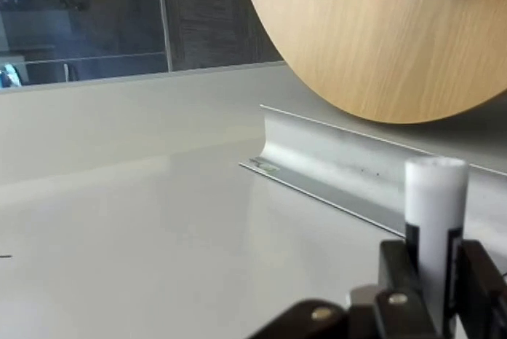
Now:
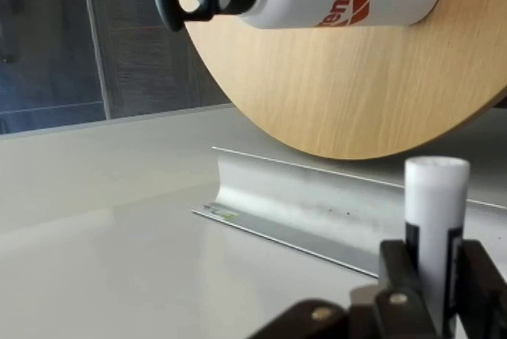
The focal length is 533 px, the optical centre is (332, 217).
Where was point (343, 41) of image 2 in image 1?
[393, 6]
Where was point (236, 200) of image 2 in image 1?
[278, 156]
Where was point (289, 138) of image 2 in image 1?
[336, 99]
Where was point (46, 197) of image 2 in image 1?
[110, 143]
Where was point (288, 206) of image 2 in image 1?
[324, 164]
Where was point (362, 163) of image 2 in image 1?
[403, 127]
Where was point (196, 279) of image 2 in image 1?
[236, 224]
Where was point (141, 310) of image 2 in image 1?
[187, 247]
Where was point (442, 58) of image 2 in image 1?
[488, 28]
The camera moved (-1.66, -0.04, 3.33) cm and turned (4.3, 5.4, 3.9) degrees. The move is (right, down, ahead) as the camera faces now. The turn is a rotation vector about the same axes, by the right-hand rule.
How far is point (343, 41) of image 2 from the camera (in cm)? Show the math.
Match in image 1: (393, 6)
Lens distortion: small
With the camera's turn undone = (393, 6) rotated by (-4.3, -5.4, -3.9) degrees = (329, 50)
Parallax in x = 329 − 343 = -14 px
Pixels from centre = 329 − 332 = -3 px
Depth = (focal length × move right − pixels from centre × move ahead) / parallax = (533 × (-1.66) − (-3) × 3.33) / (-14) = (-884.78 − (-9.99)) / (-14) = -874.79 / (-14) = 62.5 cm
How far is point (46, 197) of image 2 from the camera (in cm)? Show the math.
Match in image 1: (110, 143)
Lens distortion: small
With the camera's turn undone = (110, 143) rotated by (-4.3, -5.4, -3.9) degrees = (47, 199)
Parallax in y = 199 − 197 = 2 px, too small to triangulate
Estimated depth ≈ 56.8 cm
